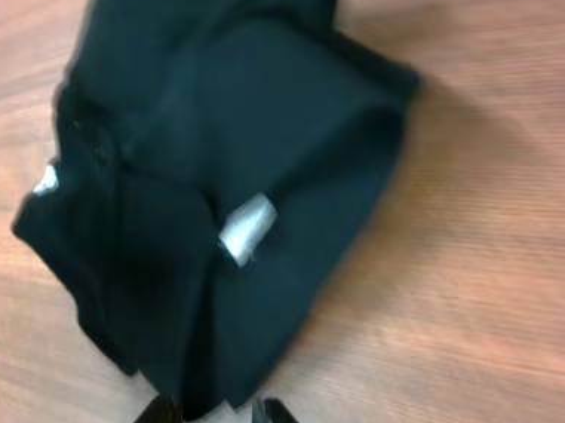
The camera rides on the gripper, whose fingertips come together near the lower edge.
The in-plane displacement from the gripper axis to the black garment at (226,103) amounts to 0.3 centimeters right and 3.8 centimeters up.
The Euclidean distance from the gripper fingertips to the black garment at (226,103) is 15.3 centimeters.
